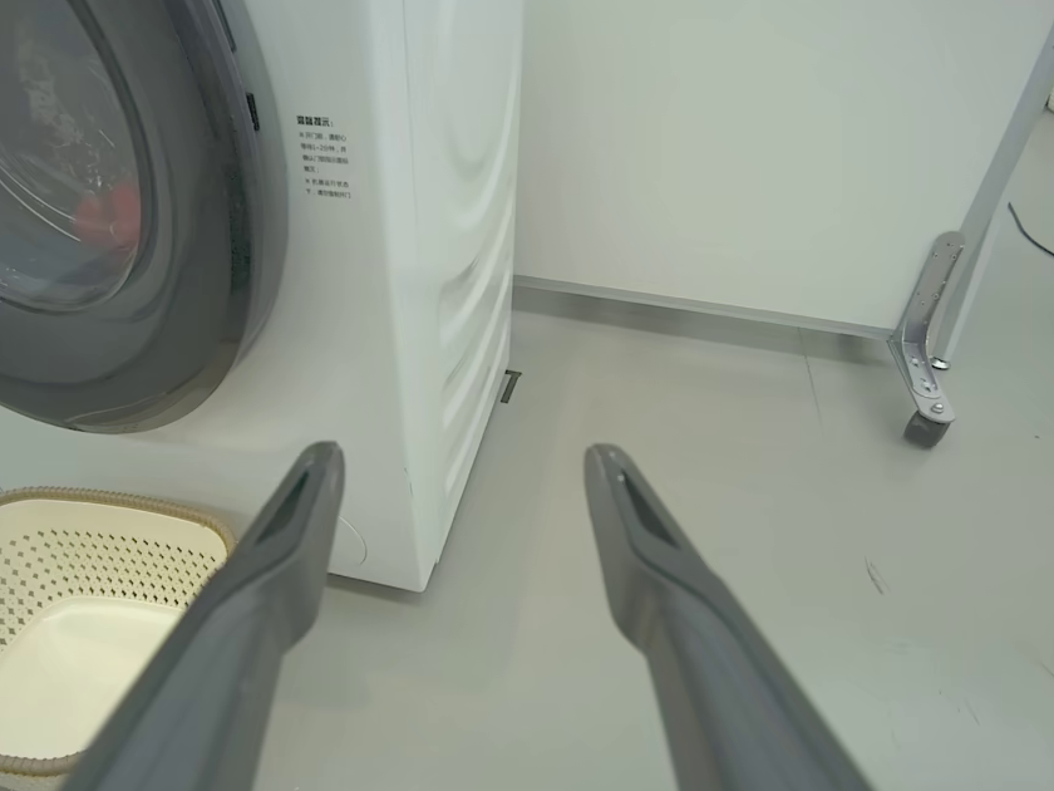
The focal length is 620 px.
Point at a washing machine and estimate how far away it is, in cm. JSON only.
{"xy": [196, 187], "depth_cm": 34.1}
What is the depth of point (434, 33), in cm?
37.3
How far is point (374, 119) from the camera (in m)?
0.324
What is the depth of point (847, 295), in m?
0.853
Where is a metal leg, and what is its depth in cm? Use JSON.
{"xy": [910, 340], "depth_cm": 84.6}
